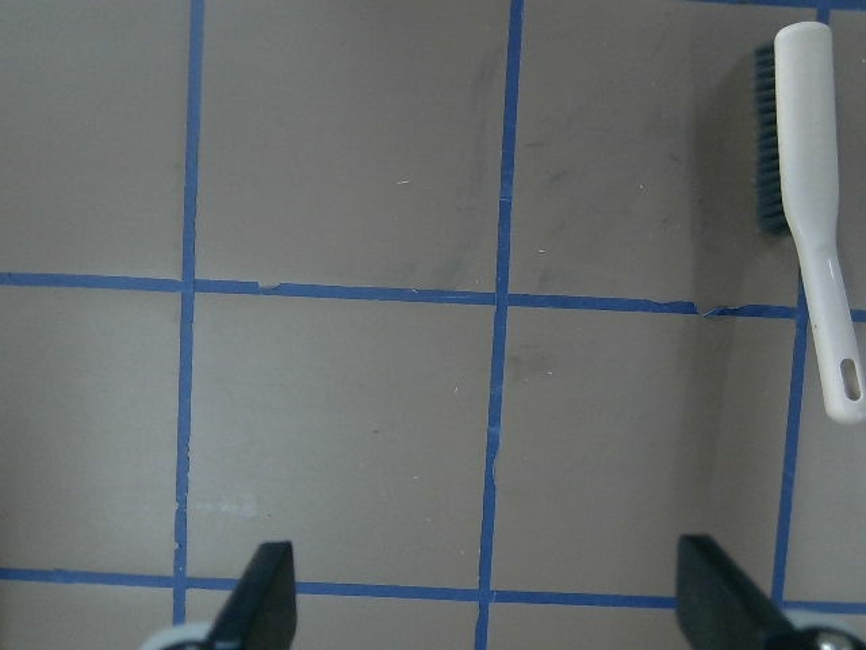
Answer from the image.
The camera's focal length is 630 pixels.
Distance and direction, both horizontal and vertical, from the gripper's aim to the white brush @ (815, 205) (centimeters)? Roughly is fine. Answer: Just 25 cm to the right and 11 cm up.
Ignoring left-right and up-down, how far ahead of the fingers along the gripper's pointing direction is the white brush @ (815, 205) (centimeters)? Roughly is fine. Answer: The white brush @ (815, 205): 29 cm.
